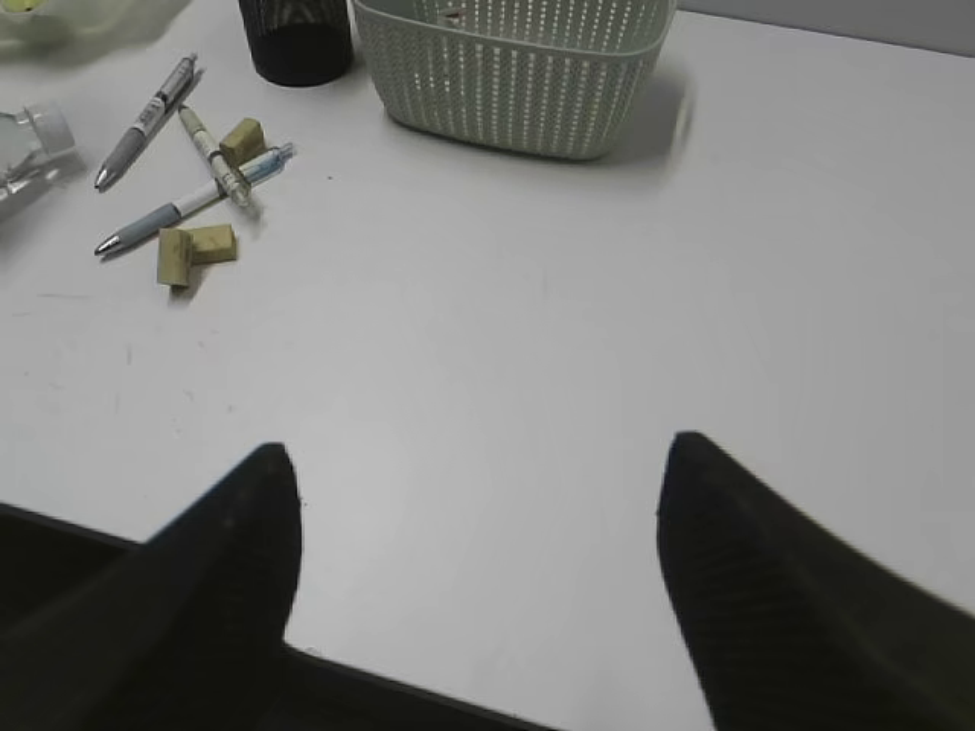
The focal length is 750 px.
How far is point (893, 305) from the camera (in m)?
0.448
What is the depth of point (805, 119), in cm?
55.9
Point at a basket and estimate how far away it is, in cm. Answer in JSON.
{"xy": [537, 76], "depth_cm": 46.3}
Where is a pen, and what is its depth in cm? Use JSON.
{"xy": [147, 122], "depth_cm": 51.9}
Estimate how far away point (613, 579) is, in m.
0.343
